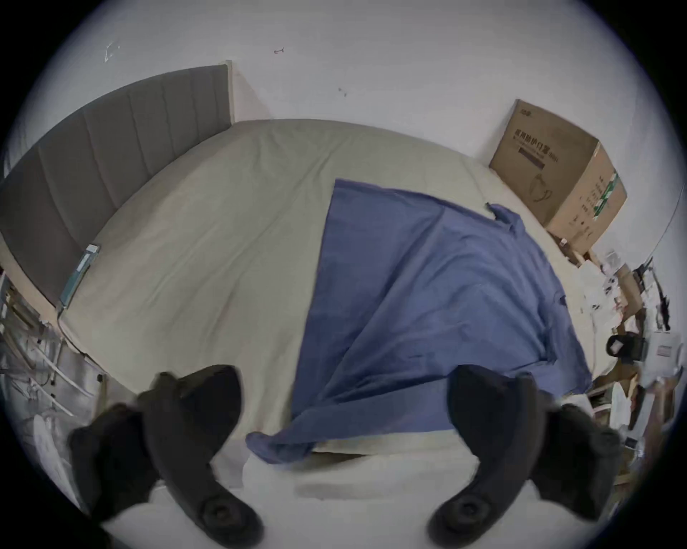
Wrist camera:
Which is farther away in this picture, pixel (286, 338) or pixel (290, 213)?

pixel (290, 213)

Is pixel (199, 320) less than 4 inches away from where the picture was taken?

no

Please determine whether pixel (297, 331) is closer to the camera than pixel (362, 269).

yes

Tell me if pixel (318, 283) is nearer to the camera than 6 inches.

no

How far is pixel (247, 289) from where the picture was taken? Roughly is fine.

around 9 inches

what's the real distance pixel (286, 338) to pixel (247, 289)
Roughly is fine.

around 3 inches

